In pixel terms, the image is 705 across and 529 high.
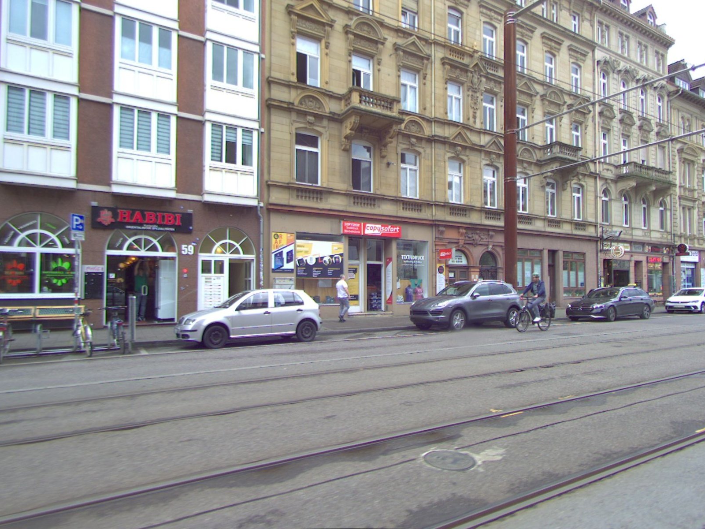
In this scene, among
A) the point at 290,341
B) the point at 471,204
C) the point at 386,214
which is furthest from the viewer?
the point at 471,204

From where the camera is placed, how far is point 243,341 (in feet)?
36.4

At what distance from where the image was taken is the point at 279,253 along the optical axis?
55.0 ft

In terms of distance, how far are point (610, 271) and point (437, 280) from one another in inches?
679

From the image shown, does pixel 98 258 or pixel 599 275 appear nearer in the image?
pixel 98 258

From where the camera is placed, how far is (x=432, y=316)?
14.5 meters

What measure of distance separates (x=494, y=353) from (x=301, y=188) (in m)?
11.1

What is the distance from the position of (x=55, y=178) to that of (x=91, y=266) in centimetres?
265

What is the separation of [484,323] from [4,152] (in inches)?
629

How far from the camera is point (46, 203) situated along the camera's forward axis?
13.1 meters

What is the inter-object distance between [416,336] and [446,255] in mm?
8677

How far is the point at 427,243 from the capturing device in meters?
20.6

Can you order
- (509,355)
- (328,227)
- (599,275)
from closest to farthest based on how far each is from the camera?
(509,355) < (328,227) < (599,275)

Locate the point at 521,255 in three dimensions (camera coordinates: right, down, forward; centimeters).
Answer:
(937, -48, 2404)

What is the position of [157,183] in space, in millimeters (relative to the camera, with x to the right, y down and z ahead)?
(-6371, -2545, 14195)

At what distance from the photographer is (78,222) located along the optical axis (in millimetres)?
11535

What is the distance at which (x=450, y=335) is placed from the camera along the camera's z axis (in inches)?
475

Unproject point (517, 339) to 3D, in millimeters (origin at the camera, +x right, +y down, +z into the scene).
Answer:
(3922, 1722, 10297)

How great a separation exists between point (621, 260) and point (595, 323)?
17560 mm

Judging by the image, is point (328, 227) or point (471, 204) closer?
point (328, 227)

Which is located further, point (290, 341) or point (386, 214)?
point (386, 214)

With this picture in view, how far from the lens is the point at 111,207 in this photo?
13.9 m

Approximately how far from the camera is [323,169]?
58.6ft
